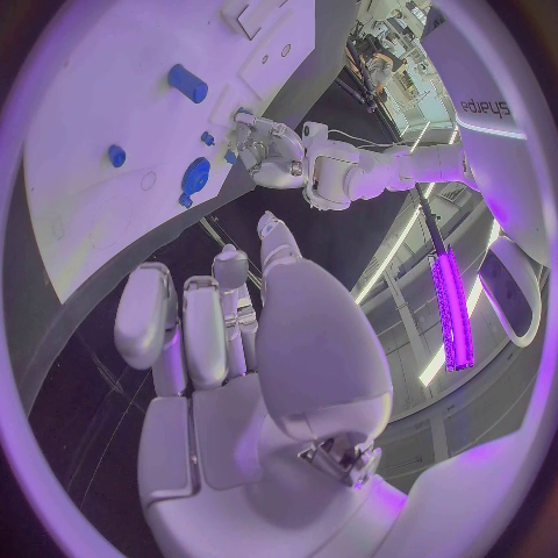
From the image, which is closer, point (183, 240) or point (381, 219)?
point (183, 240)

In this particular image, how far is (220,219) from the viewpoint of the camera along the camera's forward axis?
0.96 m

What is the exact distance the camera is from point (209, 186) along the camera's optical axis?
32.8cm

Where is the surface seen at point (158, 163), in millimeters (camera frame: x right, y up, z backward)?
(-143, 115, -143)

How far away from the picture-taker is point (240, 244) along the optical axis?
1.03 meters

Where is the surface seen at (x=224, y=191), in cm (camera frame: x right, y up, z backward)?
(-15.1, 21.7, -44.3)

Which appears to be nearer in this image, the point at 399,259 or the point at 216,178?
the point at 216,178

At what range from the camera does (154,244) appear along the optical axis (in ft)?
0.83

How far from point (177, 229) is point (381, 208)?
5.084 feet

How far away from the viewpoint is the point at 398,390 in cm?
189.7

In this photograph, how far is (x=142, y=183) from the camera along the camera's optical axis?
13.7 centimetres

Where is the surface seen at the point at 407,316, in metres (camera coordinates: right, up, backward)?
(2.075, -0.474, -1.881)

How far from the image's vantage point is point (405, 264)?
2765 mm

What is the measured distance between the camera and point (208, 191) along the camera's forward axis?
34.1cm

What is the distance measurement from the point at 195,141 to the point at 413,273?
365.8 cm

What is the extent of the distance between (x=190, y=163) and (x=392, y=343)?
3.31 meters

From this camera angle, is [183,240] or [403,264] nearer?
[183,240]

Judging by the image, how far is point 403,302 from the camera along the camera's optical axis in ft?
6.61

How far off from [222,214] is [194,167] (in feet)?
2.69

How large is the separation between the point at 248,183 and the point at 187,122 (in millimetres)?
514

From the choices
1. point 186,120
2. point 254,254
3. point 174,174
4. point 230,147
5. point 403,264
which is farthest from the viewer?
point 403,264

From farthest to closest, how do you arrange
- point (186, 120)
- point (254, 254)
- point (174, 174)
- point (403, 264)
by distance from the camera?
point (403, 264), point (254, 254), point (174, 174), point (186, 120)

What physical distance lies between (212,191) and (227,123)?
0.18 m
